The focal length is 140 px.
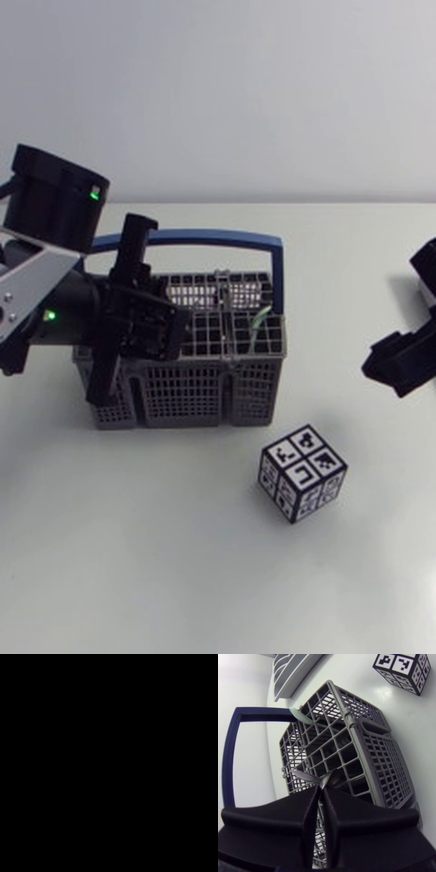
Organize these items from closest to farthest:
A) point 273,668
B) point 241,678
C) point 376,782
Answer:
point 376,782, point 273,668, point 241,678

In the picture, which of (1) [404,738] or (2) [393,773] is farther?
(1) [404,738]

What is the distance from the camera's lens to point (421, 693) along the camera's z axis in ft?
0.498

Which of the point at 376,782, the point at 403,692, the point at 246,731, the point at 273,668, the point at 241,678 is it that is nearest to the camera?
the point at 376,782

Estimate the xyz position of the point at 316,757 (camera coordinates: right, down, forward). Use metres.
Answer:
(-0.011, -0.006, 0.154)

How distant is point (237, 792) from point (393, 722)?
0.600 metres

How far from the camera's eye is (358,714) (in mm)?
141

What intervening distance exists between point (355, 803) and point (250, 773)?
0.609 m

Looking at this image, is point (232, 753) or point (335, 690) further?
point (335, 690)

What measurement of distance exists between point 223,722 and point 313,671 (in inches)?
20.48

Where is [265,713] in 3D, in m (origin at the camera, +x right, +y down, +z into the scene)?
(-0.072, -0.057, 0.140)

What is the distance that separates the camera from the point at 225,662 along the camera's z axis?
1.954 ft

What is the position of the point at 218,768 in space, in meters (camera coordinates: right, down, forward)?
(-0.467, 0.032, 0.458)

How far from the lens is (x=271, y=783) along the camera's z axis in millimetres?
605

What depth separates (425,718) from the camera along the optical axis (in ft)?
0.503

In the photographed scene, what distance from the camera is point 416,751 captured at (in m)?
0.171

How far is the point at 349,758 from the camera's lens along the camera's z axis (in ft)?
0.425

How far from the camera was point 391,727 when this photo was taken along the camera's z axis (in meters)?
0.199

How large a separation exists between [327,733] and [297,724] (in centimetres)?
5.6

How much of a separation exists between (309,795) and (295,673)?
39.2 centimetres

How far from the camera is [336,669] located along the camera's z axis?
0.911 feet

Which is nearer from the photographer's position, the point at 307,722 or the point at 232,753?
the point at 232,753

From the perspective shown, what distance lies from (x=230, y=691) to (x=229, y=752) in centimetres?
80.6
